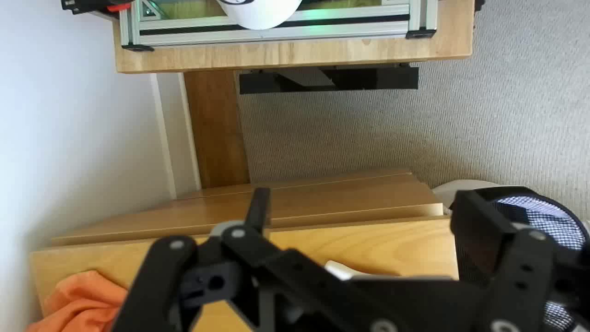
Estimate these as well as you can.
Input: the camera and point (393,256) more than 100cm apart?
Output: Nope
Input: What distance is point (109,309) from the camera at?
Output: 63.4cm
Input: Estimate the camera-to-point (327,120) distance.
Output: 128.7cm
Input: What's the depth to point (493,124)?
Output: 116.9cm
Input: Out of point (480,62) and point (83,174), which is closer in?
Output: Point (83,174)
